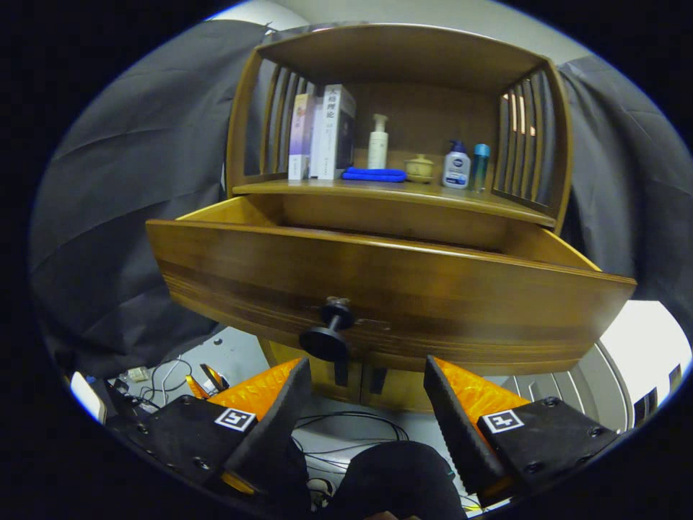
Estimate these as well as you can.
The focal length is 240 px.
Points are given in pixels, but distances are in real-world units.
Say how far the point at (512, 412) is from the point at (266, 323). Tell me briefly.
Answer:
About 20.7 cm.
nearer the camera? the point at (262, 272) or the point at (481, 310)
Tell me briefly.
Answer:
That would be the point at (481, 310).
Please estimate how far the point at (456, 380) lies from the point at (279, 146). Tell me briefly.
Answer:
Straight line: 56.8 cm.
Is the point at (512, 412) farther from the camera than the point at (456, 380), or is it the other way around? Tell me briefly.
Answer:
The point at (456, 380), it's more distant.
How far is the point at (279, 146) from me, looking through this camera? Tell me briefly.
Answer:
Maybe 47.1 cm.
